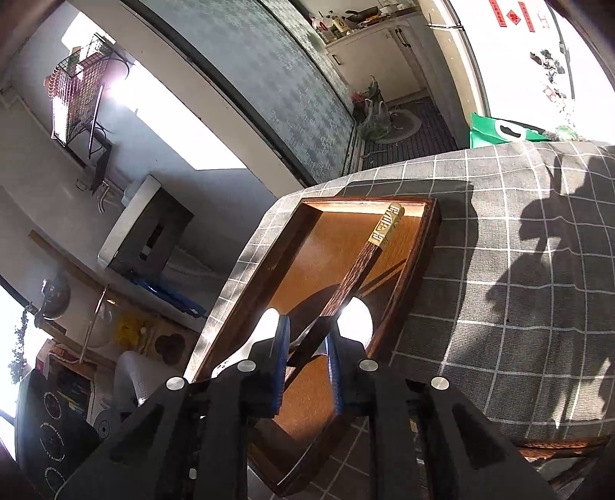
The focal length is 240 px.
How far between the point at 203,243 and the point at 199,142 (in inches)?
24.01

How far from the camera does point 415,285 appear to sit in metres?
0.168

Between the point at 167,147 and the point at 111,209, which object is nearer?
the point at 167,147

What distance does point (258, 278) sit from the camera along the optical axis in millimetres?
272

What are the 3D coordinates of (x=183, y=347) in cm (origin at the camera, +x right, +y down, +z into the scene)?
(-63.1, 44.8, 102.5)

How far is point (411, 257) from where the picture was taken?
16.7cm

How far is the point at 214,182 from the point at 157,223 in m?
0.293

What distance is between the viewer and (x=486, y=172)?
0.184 metres

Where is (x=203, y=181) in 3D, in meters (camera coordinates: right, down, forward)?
(-0.333, -0.248, 0.677)

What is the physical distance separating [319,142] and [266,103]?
13.85 inches

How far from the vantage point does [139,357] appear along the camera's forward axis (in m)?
0.636

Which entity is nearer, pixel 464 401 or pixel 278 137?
pixel 464 401

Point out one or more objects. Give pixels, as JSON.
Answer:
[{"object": "brown chopstick", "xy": [355, 287]}]

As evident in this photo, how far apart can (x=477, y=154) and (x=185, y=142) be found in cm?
67.3

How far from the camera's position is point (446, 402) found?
55 millimetres

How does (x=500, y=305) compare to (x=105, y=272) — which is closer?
(x=500, y=305)

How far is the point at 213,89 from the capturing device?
19.79 inches

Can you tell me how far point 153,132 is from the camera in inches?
20.27
